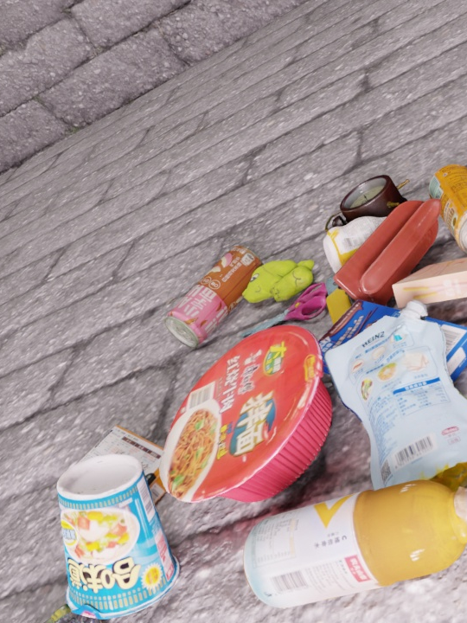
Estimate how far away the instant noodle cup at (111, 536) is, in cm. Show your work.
Opposite edges: (117, 454), (117, 617)
Real span parallel to the image plane: about 13.9 cm
Apparent span = 617 - 454 = 163 px
Focal length: about 790 px
Depth = focal length * real span / apparent span = 790 * 13.9 / 163 = 67.4 cm
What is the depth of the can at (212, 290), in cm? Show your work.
Opposite edges: (255, 254), (175, 337)
Real span parallel to the image plane: about 15.2 cm
Apparent span = sqrt((255 - 175)^2 + (337 - 254)^2) = 115 px
Depth = focal length * real span / apparent span = 790 * 15.2 / 115 = 104.4 cm
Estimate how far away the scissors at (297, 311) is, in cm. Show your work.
Opposite edges: (243, 337), (323, 282)
Real span parallel to the image plane: about 11.9 cm
Apparent span = sqrt((323 - 243)^2 + (337 - 282)^2) = 97 px
Depth = focal length * real span / apparent span = 790 * 11.9 / 97 = 96.9 cm
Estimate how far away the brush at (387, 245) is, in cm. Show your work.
Opposite edges: (438, 200), (351, 298)
Real span parallel to the image plane: about 14.4 cm
Apparent span = sqrt((438 - 351)^2 + (298 - 200)^2) = 131 px
Depth = focal length * real span / apparent span = 790 * 14.4 / 131 = 86.8 cm
